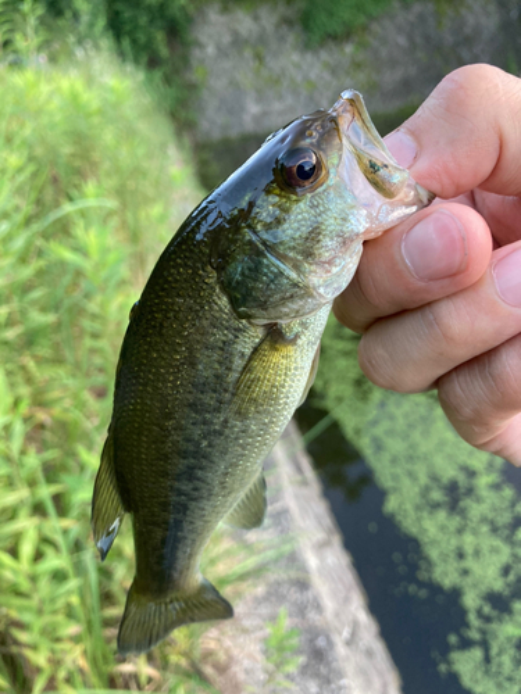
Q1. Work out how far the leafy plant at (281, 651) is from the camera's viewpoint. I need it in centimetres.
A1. Approximately 66.0 centimetres.

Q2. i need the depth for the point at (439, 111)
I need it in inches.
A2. About 18.2 inches from the camera.

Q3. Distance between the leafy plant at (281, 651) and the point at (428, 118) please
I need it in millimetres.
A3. It comes to 603 millimetres.

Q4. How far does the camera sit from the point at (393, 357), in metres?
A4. Depth: 0.523 metres.

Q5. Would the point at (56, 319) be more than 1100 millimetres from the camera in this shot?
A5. no

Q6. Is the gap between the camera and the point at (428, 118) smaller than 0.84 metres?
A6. yes

